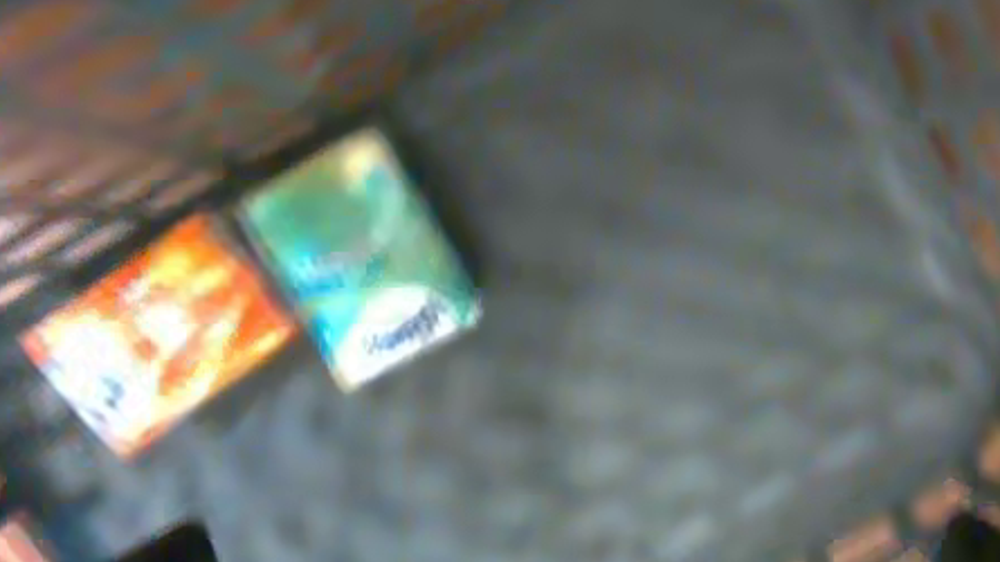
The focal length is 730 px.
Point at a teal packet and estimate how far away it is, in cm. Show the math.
Position in the image: (340, 225)
Opposite edges: (303, 163), (417, 354)
Apparent span = sqrt((417 - 303)**2 + (354 - 163)**2) = 222 px
True span ~ 7.4 cm
Depth = focal length * true span / apparent span = 730 * 7.4 / 222 = 24.3 cm
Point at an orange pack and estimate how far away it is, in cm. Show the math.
Position in the image: (174, 327)
Opposite edges: (68, 402), (250, 270)
Apparent span = sqrt((250 - 68)**2 + (402 - 270)**2) = 225 px
True span ~ 7.5 cm
Depth = focal length * true span / apparent span = 730 * 7.5 / 225 = 24.3 cm
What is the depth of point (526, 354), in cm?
27.8
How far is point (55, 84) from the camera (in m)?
0.143
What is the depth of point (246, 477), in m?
0.279
